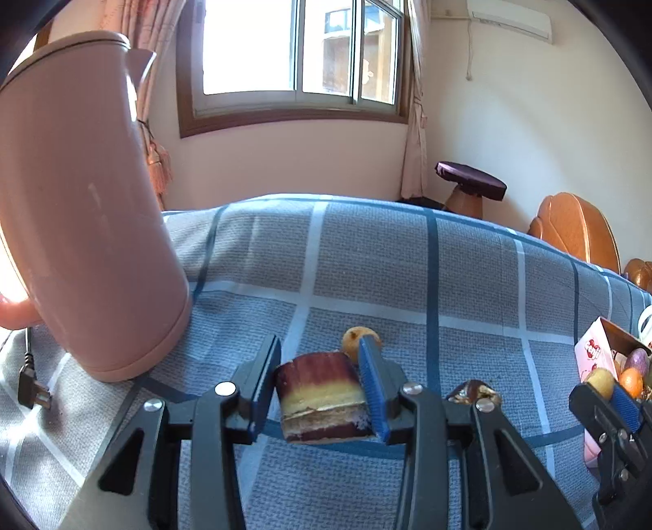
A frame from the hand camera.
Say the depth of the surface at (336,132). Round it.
123 cm

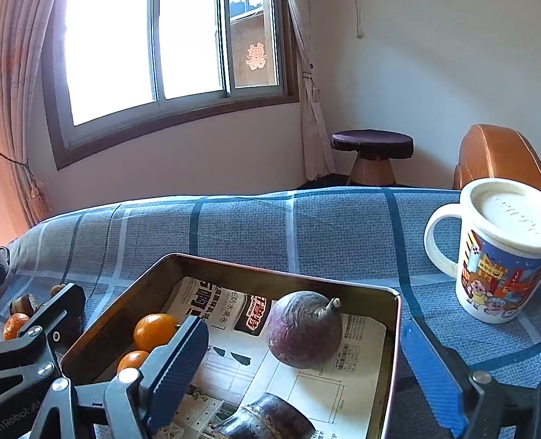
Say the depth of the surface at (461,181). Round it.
137 cm

